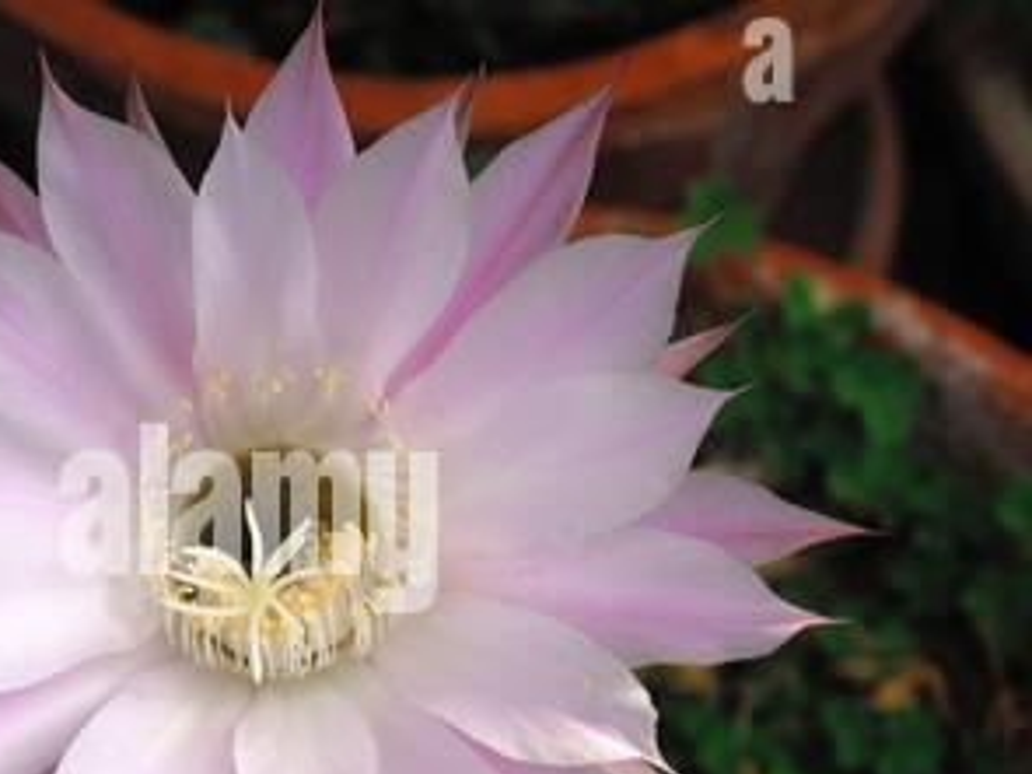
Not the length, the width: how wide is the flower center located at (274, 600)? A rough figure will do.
0.02 metres

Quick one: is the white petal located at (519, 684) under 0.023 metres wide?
Yes

